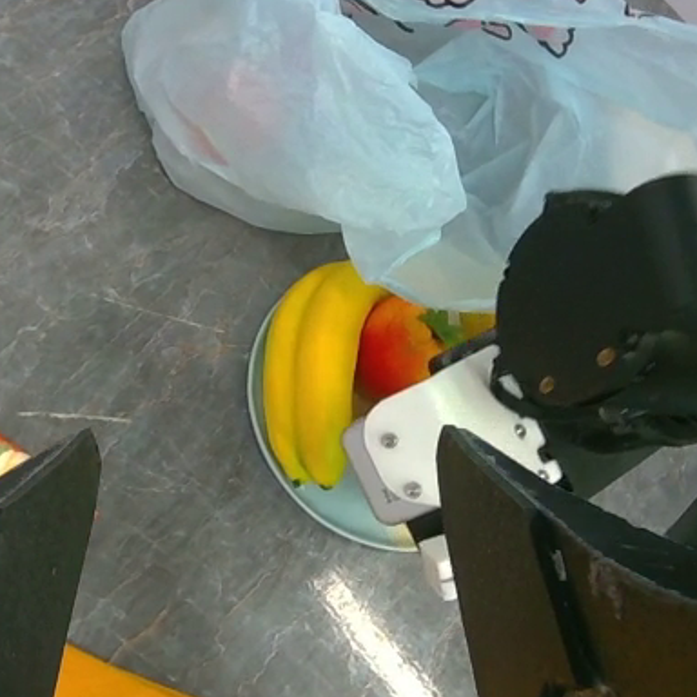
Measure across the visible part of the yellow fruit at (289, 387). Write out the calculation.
Actual size ~ 12.7 cm
Endpoints: (280, 465), (304, 276)
Size in the image = sqrt((304 - 280)**2 + (465 - 276)**2) = 191 px
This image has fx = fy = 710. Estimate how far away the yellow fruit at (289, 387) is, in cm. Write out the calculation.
Distance = focal length * actual size / size in the image = 710 * 12.7 / 191 = 47.2 cm
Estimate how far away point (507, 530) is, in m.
0.10
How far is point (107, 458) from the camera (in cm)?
44.3
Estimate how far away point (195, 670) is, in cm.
41.3
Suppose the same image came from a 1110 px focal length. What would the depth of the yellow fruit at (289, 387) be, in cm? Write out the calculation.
Distance = focal length * actual size / size in the image = 1110 * 12.7 / 191 = 73.8 cm
